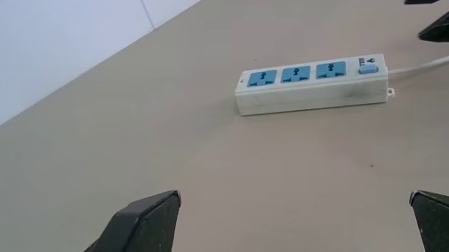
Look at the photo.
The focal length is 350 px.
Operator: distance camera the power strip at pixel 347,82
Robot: 15.0 inches
